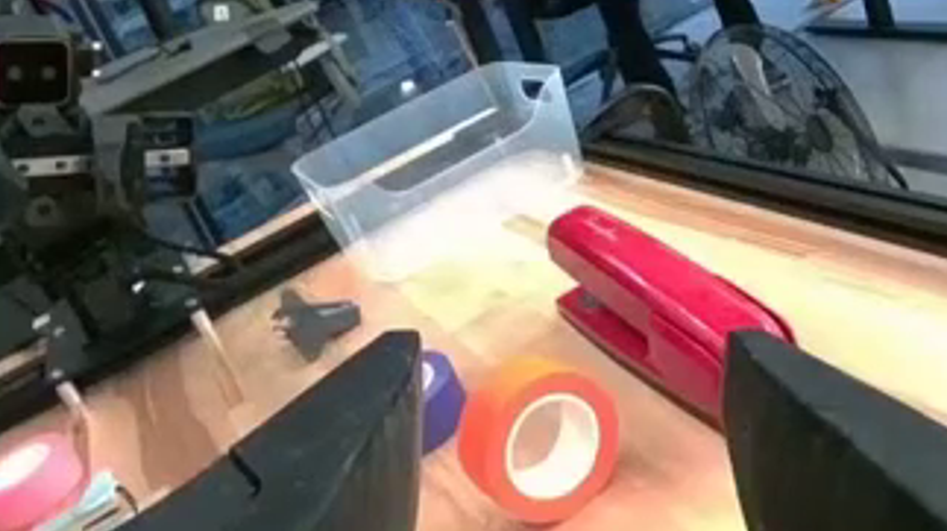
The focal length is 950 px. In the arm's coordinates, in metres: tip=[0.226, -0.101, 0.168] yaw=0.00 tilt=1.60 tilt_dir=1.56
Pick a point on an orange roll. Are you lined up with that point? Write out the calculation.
Orange roll: at (540, 426)
Spot straight below the gripper: below the picture
Gap right in the picture ≈ -0.047 m
Gap up in the picture ≈ 0.225 m
Picture right, in the arm's axes = (cos(yaw), sin(yaw)) = (cos(0.00), sin(0.00)) = (1.000, 0.000)
Picture up, in the arm's axes = (-sin(yaw), cos(yaw)) = (0.000, 1.000)
Move = gap right × picture right + gap up × picture up = -0.047 × (1.000, 0.000) + 0.225 × (0.000, 1.000) = (-0.047, 0.225) m
New position = tip + move = (0.226, -0.101) + (-0.047, 0.225) = (0.179, 0.124) m
Distance to move = √((-0.047)² + 0.225²) = 0.230 m
Lined up (within 0.02 m)? 0.230 ≥ 0.02, so no
